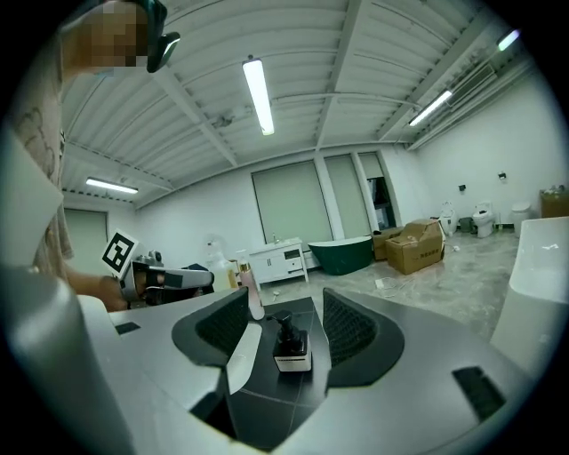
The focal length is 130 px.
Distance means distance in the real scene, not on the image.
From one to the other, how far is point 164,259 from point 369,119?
6.208 metres

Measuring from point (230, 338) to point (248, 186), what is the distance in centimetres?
327.4

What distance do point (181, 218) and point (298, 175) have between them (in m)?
3.204

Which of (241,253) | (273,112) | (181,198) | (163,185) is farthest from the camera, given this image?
(181,198)

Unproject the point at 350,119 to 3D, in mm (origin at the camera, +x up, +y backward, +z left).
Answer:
(2186, -2216, -1393)

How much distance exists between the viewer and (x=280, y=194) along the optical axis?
3150 millimetres

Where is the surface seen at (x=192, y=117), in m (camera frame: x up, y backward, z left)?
(1.405, -1.285, 1.209)

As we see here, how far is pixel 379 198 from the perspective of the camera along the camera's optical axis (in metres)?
3.170

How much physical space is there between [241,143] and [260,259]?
2362 millimetres

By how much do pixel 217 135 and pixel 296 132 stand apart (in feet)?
5.163

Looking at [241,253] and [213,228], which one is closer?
[241,253]

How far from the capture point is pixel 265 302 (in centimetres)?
192.3

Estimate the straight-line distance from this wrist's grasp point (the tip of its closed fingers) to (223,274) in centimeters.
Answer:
40.2

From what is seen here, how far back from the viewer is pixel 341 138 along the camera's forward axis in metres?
2.853

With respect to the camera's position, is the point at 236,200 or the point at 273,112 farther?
the point at 236,200

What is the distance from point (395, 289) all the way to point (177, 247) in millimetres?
4516

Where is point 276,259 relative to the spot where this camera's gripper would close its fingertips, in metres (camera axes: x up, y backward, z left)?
(-0.617, -2.330, 0.126)

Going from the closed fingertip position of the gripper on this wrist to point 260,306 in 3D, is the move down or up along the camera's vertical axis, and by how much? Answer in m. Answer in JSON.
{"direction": "down", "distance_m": 0.246}

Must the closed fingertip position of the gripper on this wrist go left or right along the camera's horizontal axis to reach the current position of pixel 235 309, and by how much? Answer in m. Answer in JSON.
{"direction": "left", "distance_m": 0.024}

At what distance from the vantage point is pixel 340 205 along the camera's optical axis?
3.072m

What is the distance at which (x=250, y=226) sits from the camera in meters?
3.012

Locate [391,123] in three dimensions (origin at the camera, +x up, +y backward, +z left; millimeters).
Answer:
(2313, -2133, -2462)

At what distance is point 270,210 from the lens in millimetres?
3125

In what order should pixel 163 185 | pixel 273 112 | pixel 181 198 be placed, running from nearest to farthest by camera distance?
pixel 273 112
pixel 163 185
pixel 181 198

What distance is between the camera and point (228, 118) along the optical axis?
54.24 inches

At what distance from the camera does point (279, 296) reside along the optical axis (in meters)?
2.053

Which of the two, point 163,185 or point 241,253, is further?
point 163,185
